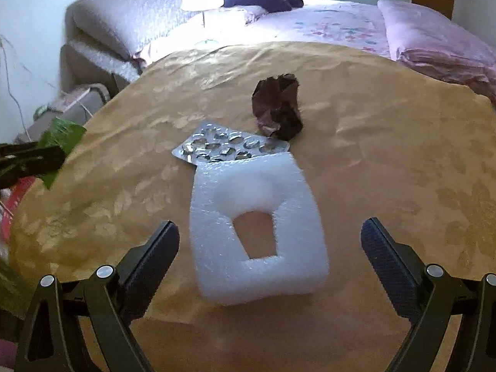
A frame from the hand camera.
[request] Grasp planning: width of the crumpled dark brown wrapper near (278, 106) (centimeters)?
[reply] Best guess: 4.6 centimeters.
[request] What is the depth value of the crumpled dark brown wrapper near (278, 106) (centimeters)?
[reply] Around 22.0 centimeters.
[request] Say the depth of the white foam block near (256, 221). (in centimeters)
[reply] Its depth is about 15.7 centimeters.
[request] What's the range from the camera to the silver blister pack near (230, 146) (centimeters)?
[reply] 20.9 centimeters from the camera.
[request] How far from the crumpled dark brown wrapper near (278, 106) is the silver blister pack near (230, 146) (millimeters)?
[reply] It comes to 58 millimeters.
